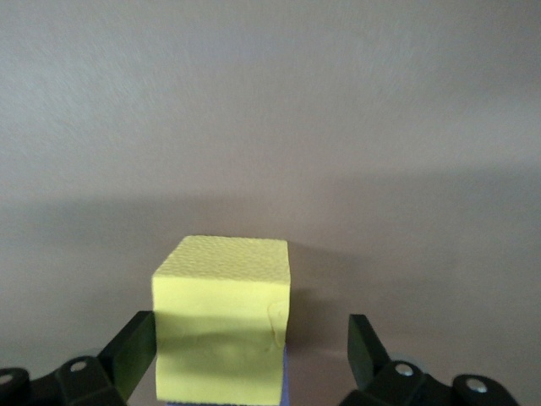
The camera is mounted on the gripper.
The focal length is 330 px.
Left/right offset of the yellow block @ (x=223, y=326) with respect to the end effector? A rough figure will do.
Left: 0.01 m.
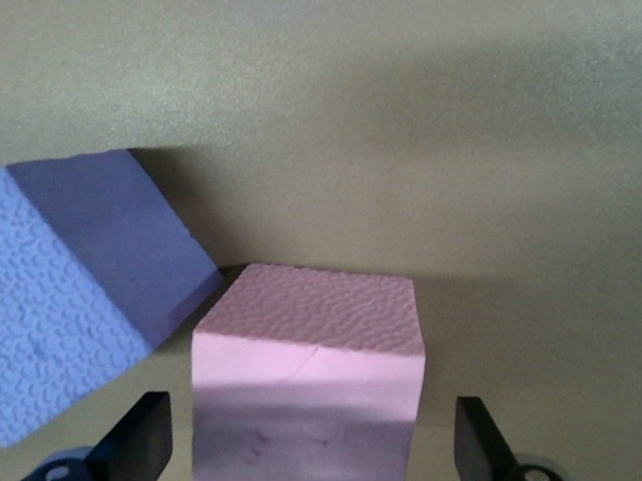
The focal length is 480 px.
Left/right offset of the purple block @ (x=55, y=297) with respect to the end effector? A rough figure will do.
Left: 0.06 m.
